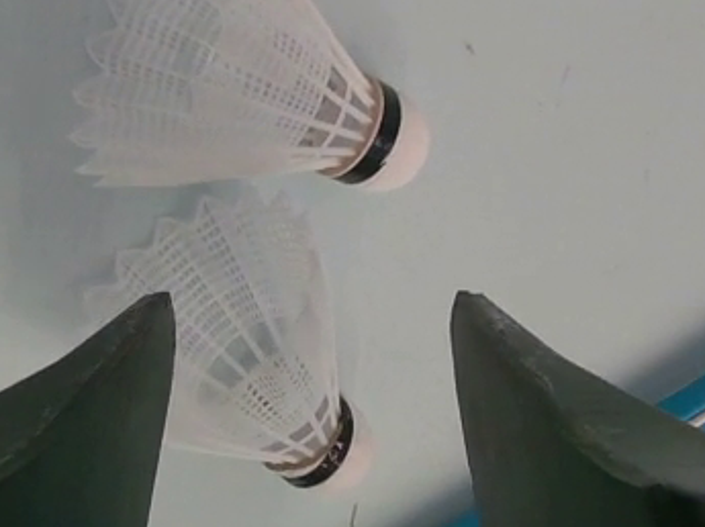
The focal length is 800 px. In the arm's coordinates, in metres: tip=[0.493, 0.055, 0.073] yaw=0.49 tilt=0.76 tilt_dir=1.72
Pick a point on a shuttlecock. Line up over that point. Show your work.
Shuttlecock: pixel (225, 80)
Spot straight below the gripper: (244, 229)
Gap right in the image ≈ -0.004 m
Gap up in the image ≈ 0.039 m
Image right, in the arm's axes = (cos(yaw), sin(yaw)) = (cos(0.49), sin(0.49)) = (0.882, 0.471)
Image up, in the arm's axes = (-sin(yaw), cos(yaw)) = (-0.471, 0.882)
Move = gap right × image right + gap up × image up = -0.004 × (0.882, 0.471) + 0.039 × (-0.471, 0.882) = (-0.022, 0.033) m
Goal = tip + move = (0.493, 0.055) + (-0.022, 0.033) = (0.471, 0.088) m
Length of the move = √((-0.022)² + 0.033²) = 0.040 m
Already lined up (within 0.02 m)? 0.040 ≥ 0.02, so no
